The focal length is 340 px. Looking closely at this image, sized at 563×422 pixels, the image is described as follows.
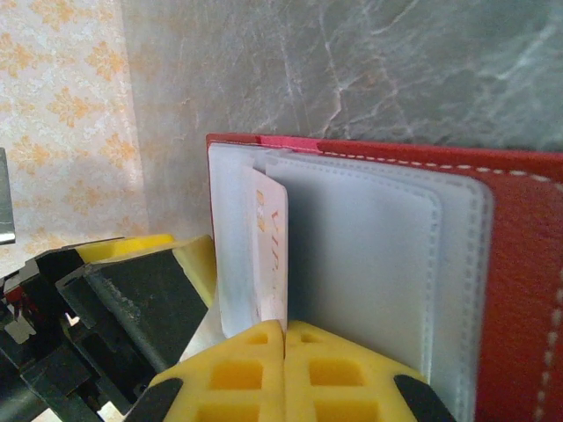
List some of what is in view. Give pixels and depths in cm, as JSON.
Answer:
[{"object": "pale card", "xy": [268, 255], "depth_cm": 10.2}, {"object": "card holder", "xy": [369, 264], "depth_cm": 7.4}]

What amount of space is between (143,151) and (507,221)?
526mm

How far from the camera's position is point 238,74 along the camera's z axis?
5.50 inches

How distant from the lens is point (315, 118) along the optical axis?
0.095m

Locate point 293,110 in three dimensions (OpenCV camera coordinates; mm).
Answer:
(3, -30, 104)

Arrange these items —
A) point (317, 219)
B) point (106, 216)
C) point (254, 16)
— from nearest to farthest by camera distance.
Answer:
point (317, 219)
point (254, 16)
point (106, 216)

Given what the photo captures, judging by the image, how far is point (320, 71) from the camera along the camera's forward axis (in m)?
0.090

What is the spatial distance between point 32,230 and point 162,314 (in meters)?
0.508

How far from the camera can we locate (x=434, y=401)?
56 mm

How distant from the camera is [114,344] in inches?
5.74

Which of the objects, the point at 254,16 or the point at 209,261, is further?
the point at 209,261

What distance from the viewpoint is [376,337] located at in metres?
0.075

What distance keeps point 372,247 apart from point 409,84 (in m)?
0.033

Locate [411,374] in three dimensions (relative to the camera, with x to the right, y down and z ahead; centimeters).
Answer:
(2.4, 3.1, 6.4)

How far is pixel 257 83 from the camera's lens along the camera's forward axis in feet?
0.411

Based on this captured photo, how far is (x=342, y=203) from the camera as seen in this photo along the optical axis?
0.079 m

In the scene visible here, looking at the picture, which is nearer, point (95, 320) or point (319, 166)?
point (319, 166)

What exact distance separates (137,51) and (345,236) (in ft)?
1.431
